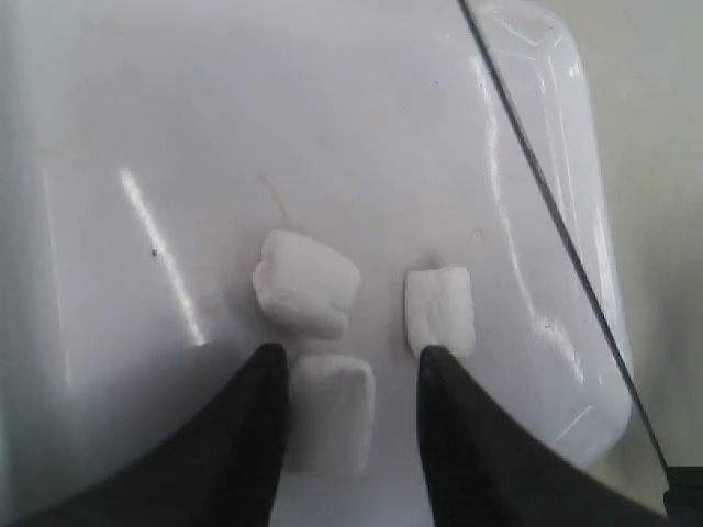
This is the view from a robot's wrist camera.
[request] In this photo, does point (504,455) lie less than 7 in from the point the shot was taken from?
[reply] yes
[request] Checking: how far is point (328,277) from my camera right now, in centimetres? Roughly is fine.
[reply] 14
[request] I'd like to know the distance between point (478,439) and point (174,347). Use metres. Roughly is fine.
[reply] 0.07
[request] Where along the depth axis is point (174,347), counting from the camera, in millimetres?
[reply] 117
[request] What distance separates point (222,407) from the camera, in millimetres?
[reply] 88
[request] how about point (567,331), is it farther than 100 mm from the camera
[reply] yes
